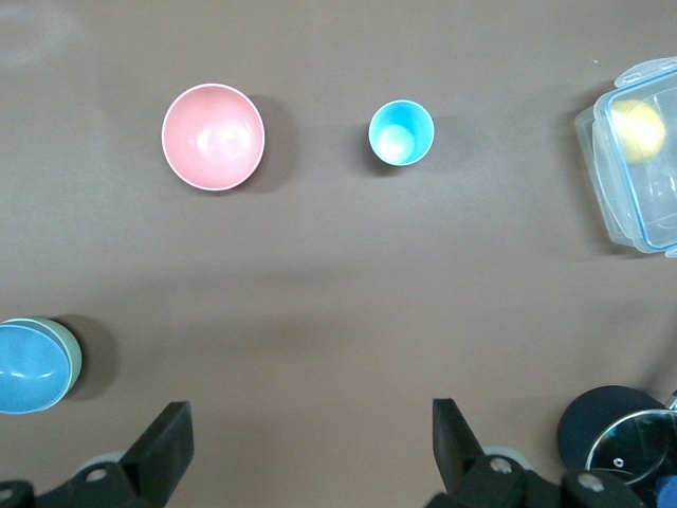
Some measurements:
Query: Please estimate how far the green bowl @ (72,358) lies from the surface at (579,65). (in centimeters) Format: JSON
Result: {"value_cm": 80.3}
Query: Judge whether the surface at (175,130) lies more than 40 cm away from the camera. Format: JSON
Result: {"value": true}
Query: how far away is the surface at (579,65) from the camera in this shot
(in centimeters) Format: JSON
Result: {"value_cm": 54.0}
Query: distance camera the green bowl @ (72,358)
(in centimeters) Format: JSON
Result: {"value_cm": 57.3}
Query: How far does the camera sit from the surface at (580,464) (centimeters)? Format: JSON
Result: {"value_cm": 53.5}
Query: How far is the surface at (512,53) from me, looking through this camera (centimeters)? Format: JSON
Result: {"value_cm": 54.2}
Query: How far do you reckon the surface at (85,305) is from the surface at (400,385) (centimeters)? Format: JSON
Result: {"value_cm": 48.5}
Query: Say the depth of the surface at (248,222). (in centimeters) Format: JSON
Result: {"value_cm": 58.4}
